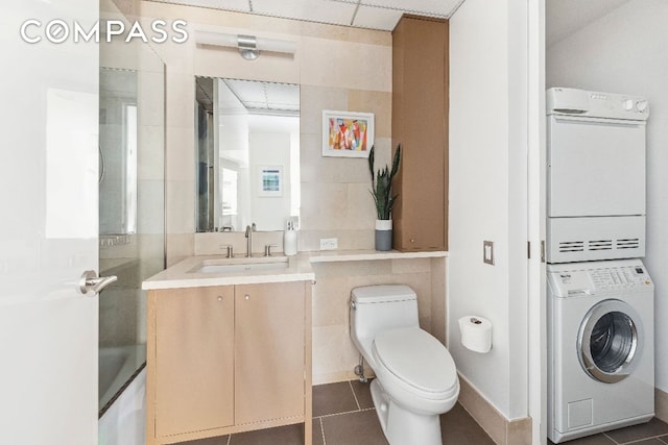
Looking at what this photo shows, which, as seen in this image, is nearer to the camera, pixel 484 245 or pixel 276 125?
pixel 484 245

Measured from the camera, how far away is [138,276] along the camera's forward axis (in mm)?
1512

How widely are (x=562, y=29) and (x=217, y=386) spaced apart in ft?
10.4

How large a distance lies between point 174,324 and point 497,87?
193 centimetres

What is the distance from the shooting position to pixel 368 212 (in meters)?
1.98

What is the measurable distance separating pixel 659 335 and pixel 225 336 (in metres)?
2.38

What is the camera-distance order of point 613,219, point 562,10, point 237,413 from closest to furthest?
point 237,413 < point 613,219 < point 562,10

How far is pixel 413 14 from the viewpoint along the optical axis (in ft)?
5.94

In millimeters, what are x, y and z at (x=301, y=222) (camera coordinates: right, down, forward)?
(-225, 0, 1892)

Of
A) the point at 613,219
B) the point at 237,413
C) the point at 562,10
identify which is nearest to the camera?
the point at 237,413

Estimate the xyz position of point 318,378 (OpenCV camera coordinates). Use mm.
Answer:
(-103, 1064, 1882)

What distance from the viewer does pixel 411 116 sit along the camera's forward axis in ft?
6.00

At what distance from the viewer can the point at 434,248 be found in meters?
1.88

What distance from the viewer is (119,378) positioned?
4.27 feet

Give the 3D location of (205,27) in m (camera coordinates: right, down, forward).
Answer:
(-0.82, -1.24, 1.75)

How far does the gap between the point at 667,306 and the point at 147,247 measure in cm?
295

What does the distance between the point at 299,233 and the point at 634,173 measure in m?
1.97

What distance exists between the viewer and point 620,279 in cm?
149

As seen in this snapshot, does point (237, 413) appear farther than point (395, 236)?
No

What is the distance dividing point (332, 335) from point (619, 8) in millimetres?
2802

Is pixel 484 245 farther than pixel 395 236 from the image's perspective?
No

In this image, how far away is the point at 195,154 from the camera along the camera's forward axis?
175 centimetres

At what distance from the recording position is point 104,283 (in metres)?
0.79
